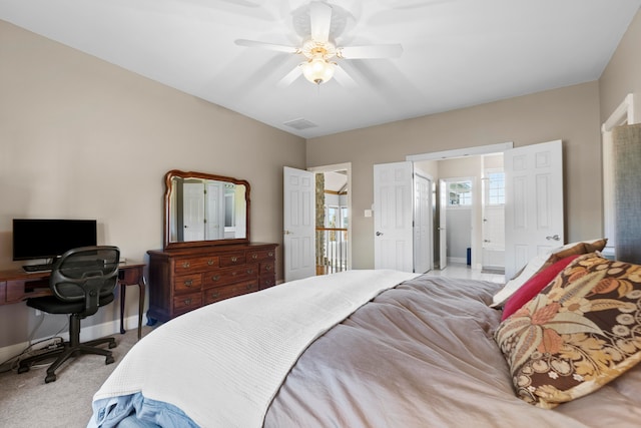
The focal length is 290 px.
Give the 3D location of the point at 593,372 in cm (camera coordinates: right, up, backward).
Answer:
(67, -39, -72)

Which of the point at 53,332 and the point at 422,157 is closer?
the point at 53,332

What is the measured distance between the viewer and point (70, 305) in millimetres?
2250

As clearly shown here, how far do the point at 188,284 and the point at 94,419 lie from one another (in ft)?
6.94

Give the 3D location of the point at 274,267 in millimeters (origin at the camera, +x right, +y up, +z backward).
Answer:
(-651, -759, -4172)

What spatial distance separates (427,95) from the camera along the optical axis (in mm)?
3758

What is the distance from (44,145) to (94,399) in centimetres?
261

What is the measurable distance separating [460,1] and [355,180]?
3.18 metres

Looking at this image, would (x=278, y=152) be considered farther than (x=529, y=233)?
Yes

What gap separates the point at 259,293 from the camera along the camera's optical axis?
5.49 feet

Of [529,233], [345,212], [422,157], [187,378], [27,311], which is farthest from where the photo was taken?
[345,212]

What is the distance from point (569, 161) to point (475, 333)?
3.53m

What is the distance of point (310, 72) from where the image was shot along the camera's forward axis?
7.89ft

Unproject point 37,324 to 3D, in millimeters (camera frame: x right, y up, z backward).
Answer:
(-2504, -975, -2584)

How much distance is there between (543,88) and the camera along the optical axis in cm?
357

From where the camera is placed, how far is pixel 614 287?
84 centimetres

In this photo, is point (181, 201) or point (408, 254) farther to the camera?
point (408, 254)

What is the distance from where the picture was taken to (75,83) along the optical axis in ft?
9.21

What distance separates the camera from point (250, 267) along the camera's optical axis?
380 cm

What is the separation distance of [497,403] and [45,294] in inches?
117

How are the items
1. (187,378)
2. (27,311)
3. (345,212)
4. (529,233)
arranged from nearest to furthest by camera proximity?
(187,378) → (27,311) → (529,233) → (345,212)

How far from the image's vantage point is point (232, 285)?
3.55m

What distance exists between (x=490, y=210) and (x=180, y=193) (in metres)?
6.48
